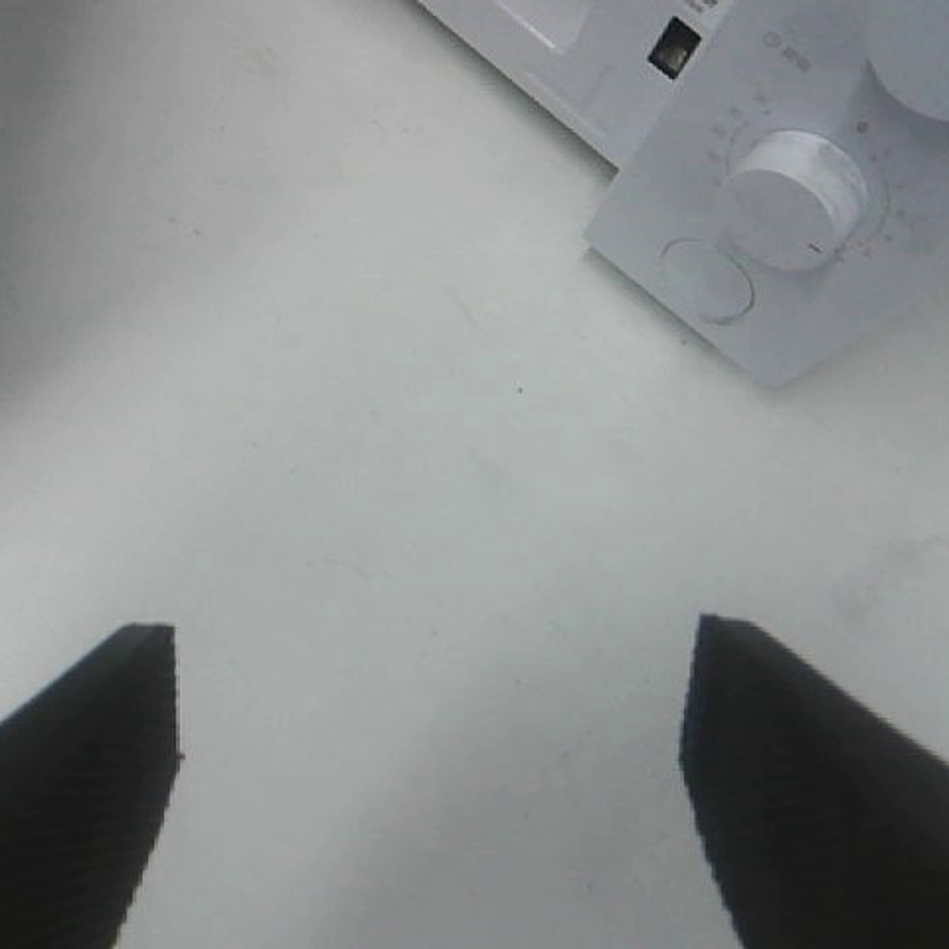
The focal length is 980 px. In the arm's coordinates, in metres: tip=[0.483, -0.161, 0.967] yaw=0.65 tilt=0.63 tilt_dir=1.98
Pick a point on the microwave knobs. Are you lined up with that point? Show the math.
Microwave knobs: at (799, 188)
Spot straight below the gripper: (307, 684)
Gap right in the picture ≈ 0.123 m
Gap up in the picture ≈ 0.132 m
Picture right, in the arm's axes = (cos(yaw), sin(yaw)) = (cos(0.65), sin(0.65)) = (0.796, 0.605)
Picture up, in the arm's axes = (-sin(yaw), cos(yaw)) = (-0.605, 0.796)
Move = gap right · picture right + gap up · picture up = 0.123 · (0.796, 0.605) + 0.132 · (-0.605, 0.796) = (0.018, 0.179) m
Goal = tip + move = (0.483, -0.161) + (0.018, 0.179) = (0.501, 0.018) m
Length of the move = √(0.018² + 0.179²) = 0.180 m
Lined up (within 0.02 m)? 0.180 ≥ 0.02, so no
